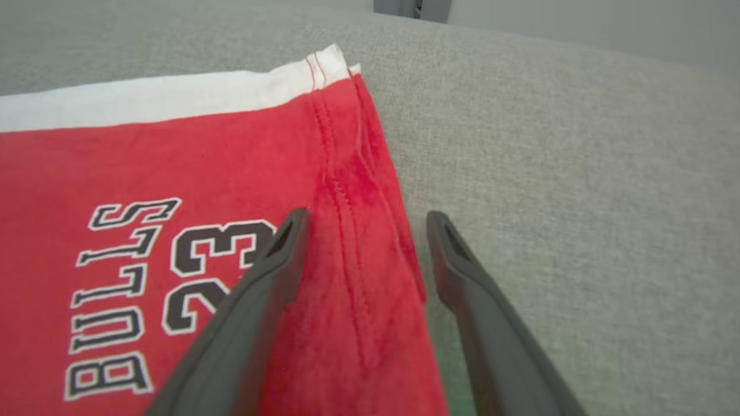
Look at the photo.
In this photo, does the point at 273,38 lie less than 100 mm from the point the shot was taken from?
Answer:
No.
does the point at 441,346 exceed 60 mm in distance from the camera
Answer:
Yes.
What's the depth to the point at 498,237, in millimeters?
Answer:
Close to 107 mm.
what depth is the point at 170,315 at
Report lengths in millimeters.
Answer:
The camera is 83 mm from the point at 170,315.
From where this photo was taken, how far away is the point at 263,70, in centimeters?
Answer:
14.7 cm from the camera.
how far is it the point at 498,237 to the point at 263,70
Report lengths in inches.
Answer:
~5.3 in
